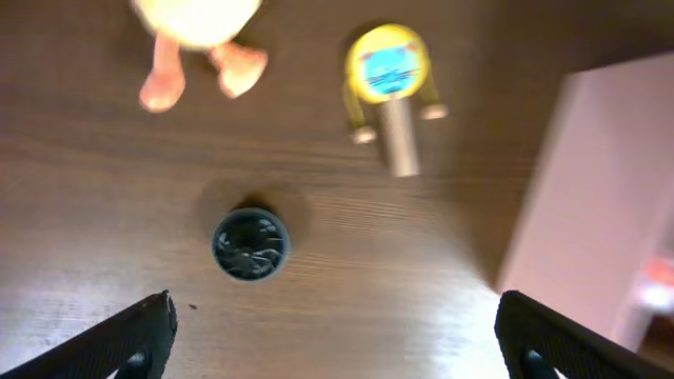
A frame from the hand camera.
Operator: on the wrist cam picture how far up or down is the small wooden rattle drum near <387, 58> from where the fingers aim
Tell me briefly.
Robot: Looks like 51 millimeters up.
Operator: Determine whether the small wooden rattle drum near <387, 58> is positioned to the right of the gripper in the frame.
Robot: yep
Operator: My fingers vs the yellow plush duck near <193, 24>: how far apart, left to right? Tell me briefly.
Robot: Probably 80 millimeters to the left.
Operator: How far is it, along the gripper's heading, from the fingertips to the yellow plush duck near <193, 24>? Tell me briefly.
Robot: 138 millimeters forward.
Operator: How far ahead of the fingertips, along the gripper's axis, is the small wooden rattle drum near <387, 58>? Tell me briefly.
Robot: The small wooden rattle drum near <387, 58> is 177 millimeters ahead.
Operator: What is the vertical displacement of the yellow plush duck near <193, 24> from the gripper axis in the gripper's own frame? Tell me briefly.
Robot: 72 millimeters up in the wrist view.
